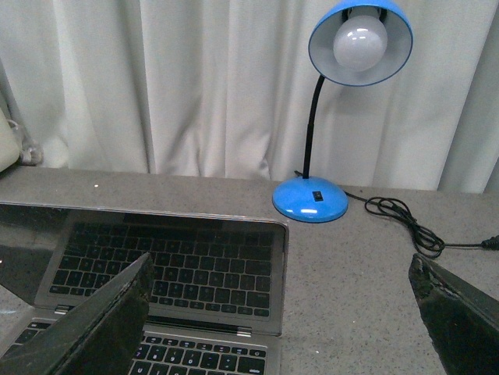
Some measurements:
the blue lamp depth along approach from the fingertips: 31.8 cm
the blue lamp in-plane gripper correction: right: 11.9 cm; up: 4.0 cm
